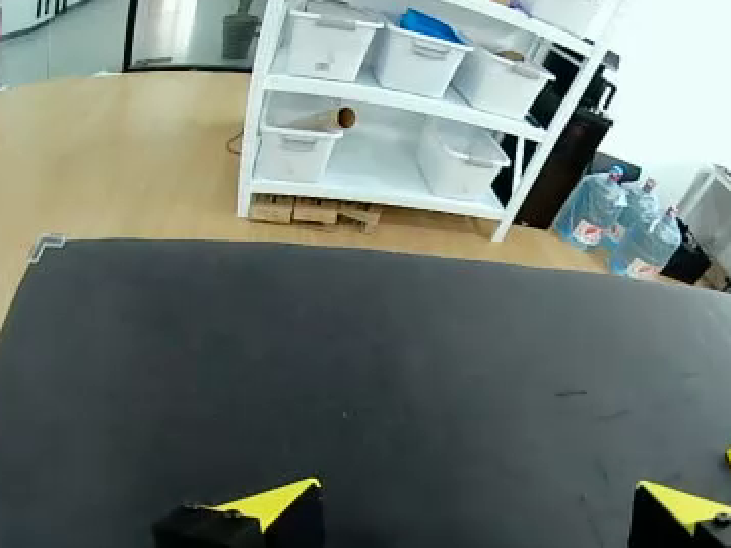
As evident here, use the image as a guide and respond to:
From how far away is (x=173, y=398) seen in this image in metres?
0.282

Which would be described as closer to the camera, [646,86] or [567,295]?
[567,295]

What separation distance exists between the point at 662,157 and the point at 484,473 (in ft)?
9.020

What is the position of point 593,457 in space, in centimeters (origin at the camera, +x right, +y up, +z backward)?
(19.5, -16.1, -31.0)

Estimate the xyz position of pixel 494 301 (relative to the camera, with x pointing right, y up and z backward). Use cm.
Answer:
(13.5, -2.8, -43.4)

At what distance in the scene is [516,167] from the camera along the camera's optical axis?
5.703 feet

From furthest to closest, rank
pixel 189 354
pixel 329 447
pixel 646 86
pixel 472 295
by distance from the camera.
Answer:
pixel 646 86 > pixel 472 295 > pixel 189 354 > pixel 329 447

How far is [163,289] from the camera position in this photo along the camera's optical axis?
35.2 centimetres

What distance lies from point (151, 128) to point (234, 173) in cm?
69.1

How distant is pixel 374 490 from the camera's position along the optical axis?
264 mm

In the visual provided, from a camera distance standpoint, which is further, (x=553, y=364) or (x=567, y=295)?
(x=567, y=295)

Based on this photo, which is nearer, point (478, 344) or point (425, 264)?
point (478, 344)

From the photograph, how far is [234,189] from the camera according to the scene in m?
1.748

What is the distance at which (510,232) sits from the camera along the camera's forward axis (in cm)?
197.8

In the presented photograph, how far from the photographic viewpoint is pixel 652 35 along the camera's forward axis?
167.1 cm

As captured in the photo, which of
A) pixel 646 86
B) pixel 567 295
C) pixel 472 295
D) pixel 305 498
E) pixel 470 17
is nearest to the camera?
pixel 305 498

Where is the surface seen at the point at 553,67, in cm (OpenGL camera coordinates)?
(77.3, 96.4, -163.8)

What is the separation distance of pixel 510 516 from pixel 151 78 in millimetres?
3181

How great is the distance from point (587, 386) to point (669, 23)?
2.386 m

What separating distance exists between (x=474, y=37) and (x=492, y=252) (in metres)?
0.976

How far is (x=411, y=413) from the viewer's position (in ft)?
1.038

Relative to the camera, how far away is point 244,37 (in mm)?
2580

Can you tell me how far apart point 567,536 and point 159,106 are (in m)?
2.685
